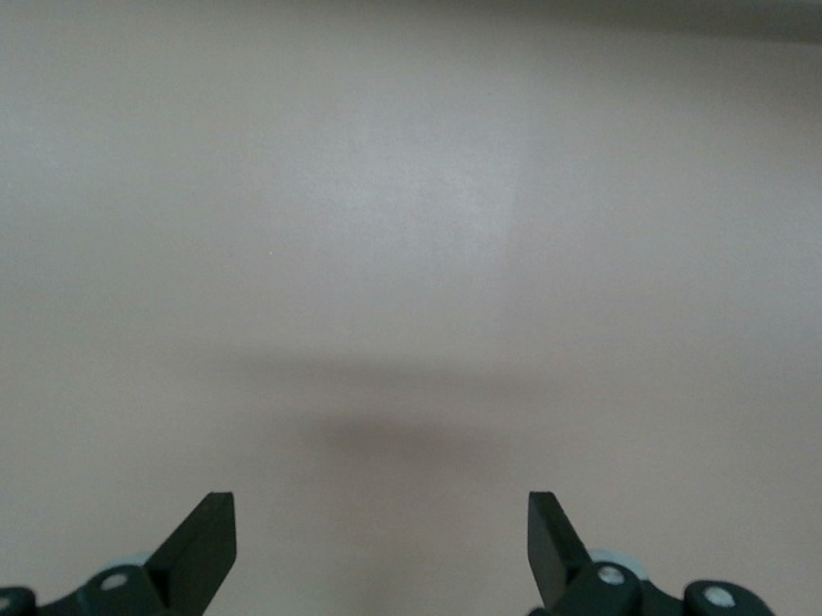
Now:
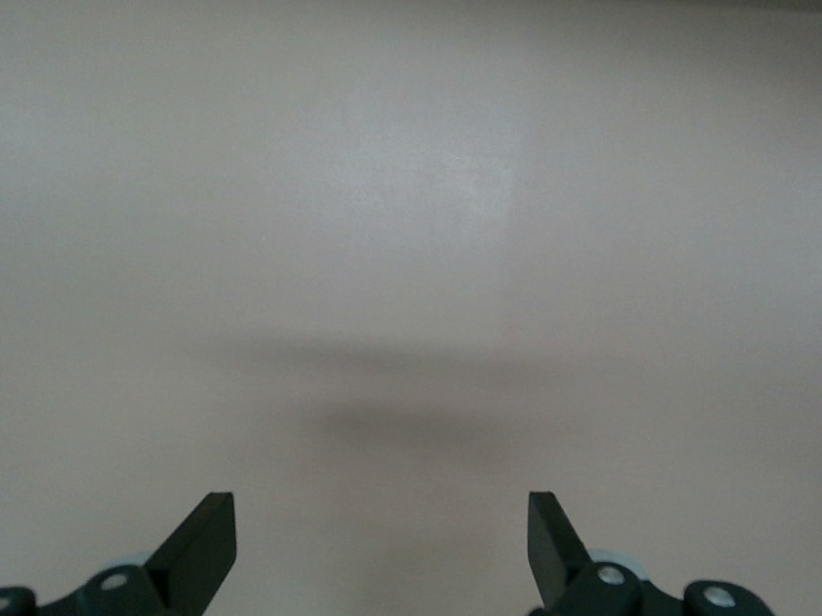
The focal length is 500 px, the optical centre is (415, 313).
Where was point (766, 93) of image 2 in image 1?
[755, 119]
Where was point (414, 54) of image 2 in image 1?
[419, 77]
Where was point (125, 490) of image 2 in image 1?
[127, 498]
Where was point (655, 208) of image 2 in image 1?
[650, 228]
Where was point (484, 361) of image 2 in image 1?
[483, 374]
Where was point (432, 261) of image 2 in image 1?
[433, 276]
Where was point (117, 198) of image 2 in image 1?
[128, 210]
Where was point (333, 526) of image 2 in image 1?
[332, 536]
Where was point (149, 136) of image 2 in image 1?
[161, 152]
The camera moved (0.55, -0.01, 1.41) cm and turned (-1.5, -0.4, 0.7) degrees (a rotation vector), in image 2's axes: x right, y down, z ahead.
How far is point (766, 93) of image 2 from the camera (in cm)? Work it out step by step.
Same point in image 1: (755, 119)
Lens distortion: small
Without the rotation = (755, 119) rotated by (1.5, 0.4, -0.7) degrees = (761, 99)
Parallax in y = 99 − 93 = 6 px, too small to triangulate
Depth ≈ 50.7 cm
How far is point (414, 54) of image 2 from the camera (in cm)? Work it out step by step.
Same point in image 1: (419, 77)
Lens distortion: small
Without the rotation = (419, 77) rotated by (1.5, 0.4, -0.7) degrees = (420, 61)
Parallax in y = 61 − 54 = 7 px, too small to triangulate
Depth ≈ 50.2 cm
